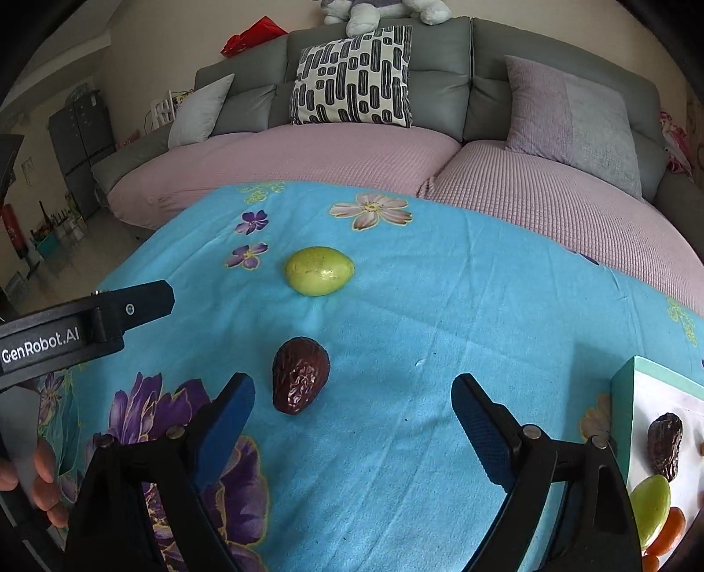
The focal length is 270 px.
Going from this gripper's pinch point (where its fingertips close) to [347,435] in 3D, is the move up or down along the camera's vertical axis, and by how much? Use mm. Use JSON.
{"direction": "down", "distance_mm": 36}

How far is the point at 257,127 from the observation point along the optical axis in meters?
0.949

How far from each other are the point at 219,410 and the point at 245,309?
130 millimetres

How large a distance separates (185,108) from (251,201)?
1.239 m

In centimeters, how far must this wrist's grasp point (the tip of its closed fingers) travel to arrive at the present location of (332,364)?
4.0

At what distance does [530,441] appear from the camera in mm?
62

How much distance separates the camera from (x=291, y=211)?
292 millimetres

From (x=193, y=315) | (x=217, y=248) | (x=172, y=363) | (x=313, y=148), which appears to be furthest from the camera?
(x=313, y=148)

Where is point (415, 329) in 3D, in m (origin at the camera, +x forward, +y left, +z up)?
(0.179, -0.044, -0.018)

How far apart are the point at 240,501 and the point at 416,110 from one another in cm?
92.5

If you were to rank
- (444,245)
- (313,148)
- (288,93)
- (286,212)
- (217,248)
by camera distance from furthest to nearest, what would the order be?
(288,93), (313,148), (286,212), (217,248), (444,245)

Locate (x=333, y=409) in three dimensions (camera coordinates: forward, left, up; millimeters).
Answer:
(146, 10, -61)

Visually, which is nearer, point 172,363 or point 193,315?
point 172,363

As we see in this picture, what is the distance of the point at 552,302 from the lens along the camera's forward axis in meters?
0.179

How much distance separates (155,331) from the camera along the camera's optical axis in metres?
0.188

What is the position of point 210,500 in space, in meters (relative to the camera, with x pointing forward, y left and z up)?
(0.104, 0.078, -0.110)

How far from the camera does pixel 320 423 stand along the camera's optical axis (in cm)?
14.0

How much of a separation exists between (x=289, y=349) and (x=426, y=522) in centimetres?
12.0

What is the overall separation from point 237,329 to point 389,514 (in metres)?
0.160

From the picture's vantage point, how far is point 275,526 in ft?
0.320

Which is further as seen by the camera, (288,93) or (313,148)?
(288,93)

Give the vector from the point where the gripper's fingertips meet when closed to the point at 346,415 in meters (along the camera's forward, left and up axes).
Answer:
(0.013, 0.003, -0.027)

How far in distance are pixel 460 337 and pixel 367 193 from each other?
21.8 centimetres

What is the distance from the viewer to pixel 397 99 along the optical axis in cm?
58.3

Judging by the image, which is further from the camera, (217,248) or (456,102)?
(456,102)

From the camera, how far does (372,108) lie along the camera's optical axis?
1.965 ft

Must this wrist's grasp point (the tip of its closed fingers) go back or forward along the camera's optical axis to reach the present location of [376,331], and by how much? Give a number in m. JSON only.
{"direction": "forward", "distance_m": 0.051}
